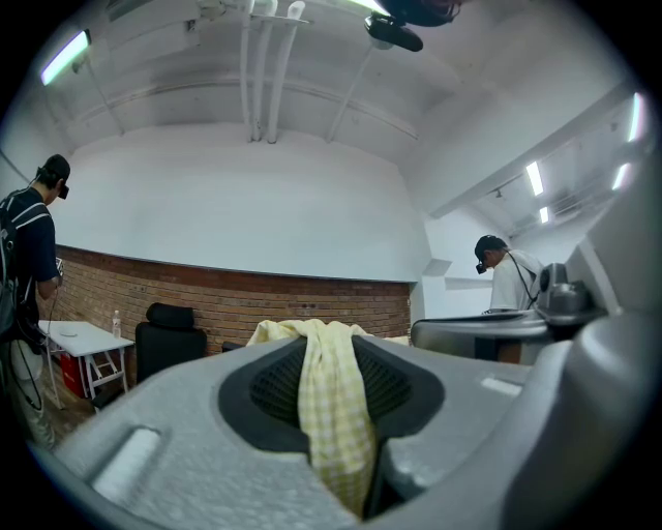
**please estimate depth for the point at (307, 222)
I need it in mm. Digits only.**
1268

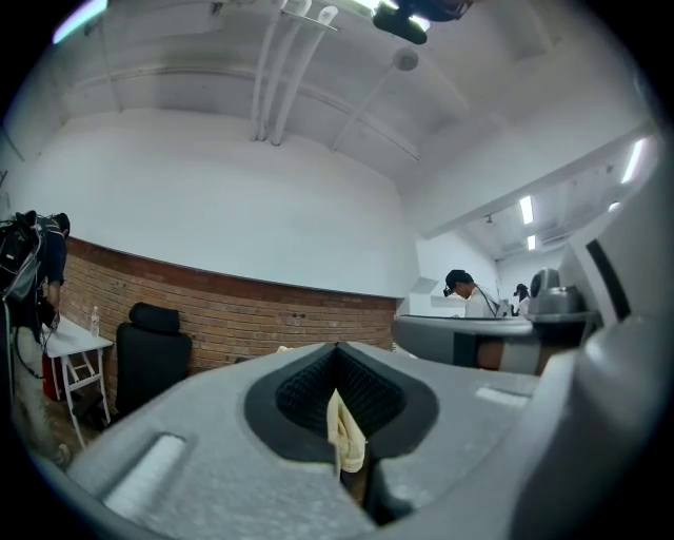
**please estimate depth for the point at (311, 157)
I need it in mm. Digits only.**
1494

